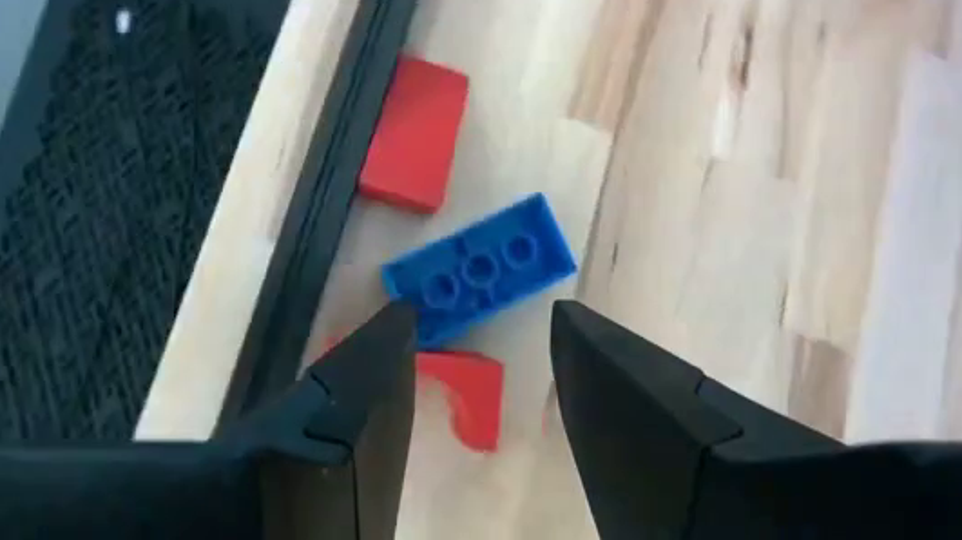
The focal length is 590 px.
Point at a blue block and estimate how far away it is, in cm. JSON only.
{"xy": [479, 265], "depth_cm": 20.9}
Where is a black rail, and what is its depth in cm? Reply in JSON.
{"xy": [336, 160], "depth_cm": 20.9}
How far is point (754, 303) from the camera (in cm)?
24.6
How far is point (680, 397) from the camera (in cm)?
6.6
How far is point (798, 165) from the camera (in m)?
0.258
